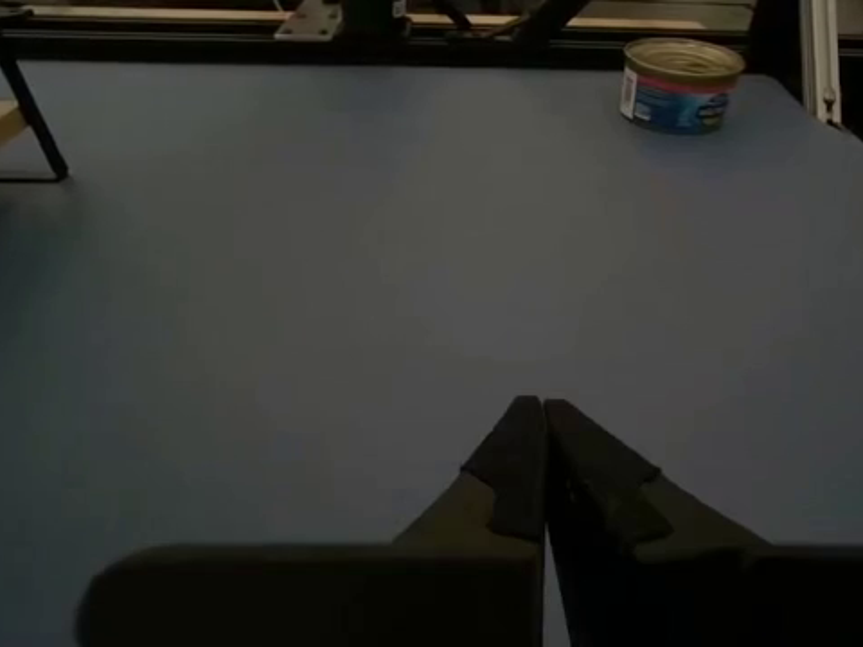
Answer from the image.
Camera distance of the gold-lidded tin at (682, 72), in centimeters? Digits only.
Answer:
39.1
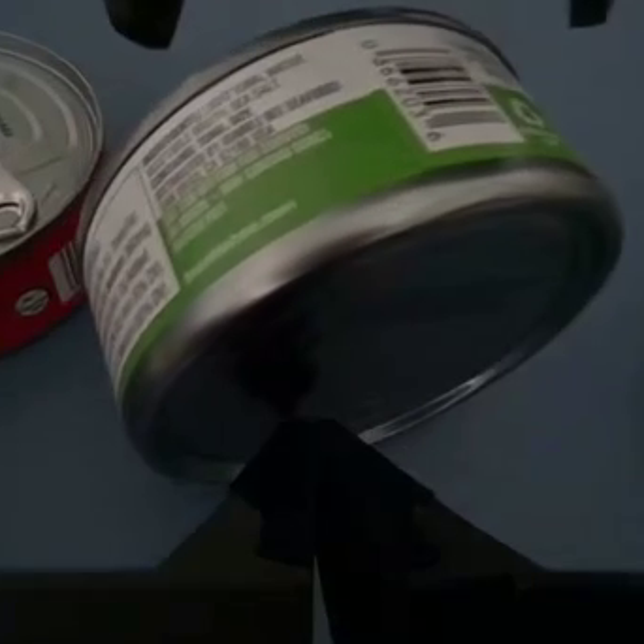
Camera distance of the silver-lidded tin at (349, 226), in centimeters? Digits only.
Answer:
6.5
